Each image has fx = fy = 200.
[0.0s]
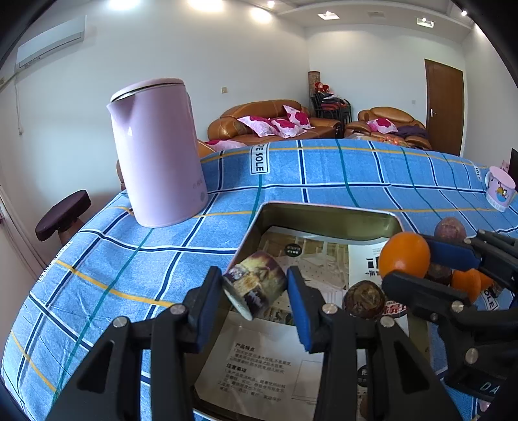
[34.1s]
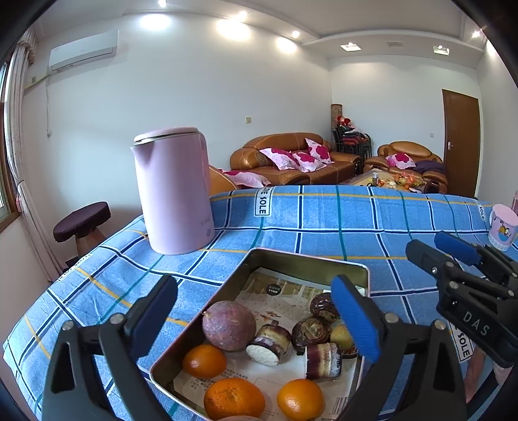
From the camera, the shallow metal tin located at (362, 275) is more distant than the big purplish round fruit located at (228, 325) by 50 mm.
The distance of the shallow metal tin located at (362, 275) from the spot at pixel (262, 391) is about 162 mm.
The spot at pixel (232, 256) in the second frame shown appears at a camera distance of 319 mm.
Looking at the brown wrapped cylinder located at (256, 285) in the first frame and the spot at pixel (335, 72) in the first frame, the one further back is the spot at pixel (335, 72) in the first frame.
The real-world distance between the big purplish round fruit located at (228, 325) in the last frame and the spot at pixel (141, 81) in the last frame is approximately 2368 mm.
